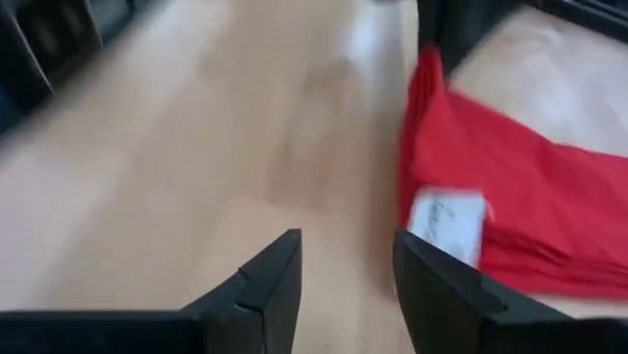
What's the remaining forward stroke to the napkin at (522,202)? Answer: Close to 9.1 centimetres.
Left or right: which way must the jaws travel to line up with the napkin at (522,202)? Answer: Hmm, right.
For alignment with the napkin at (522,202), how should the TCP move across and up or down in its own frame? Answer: The gripper should go 11.6 centimetres right and 2.7 centimetres down.
